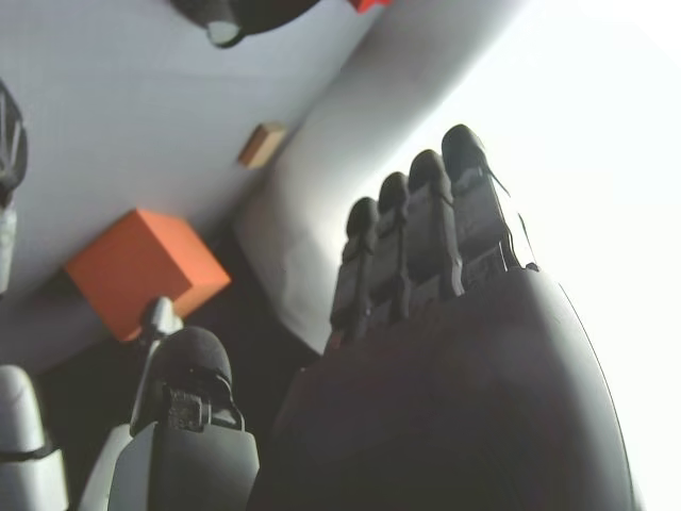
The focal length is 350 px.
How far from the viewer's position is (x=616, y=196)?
1.134ft

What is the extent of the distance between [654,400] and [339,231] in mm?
440

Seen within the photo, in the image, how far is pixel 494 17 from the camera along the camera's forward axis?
0.314 m

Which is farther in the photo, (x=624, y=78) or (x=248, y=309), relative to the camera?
(x=248, y=309)

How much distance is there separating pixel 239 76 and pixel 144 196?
0.523 feet

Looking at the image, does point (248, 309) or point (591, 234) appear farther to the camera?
point (248, 309)

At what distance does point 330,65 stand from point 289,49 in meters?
0.072

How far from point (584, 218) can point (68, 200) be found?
0.478 m

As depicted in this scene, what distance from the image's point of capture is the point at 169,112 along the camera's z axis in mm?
269

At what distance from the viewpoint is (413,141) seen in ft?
1.290

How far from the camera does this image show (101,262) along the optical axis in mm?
364

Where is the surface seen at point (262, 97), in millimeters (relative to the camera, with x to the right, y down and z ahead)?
(-96, -164, 329)

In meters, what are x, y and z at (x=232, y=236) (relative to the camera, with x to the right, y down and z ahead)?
(-0.216, -0.058, 0.576)

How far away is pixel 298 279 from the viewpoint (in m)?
0.543

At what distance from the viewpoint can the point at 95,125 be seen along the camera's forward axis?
0.772 feet

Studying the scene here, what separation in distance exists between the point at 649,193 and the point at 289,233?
42.4cm

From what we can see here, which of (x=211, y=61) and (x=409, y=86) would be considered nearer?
(x=211, y=61)

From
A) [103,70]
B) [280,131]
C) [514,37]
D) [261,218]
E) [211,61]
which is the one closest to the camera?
[103,70]

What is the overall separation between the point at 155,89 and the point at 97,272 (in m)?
0.222

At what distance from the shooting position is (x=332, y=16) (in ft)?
0.967

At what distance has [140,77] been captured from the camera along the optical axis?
0.226 m

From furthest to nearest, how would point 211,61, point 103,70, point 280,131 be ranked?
point 280,131
point 211,61
point 103,70

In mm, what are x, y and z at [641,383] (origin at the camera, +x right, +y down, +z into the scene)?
(330, 133, 413)
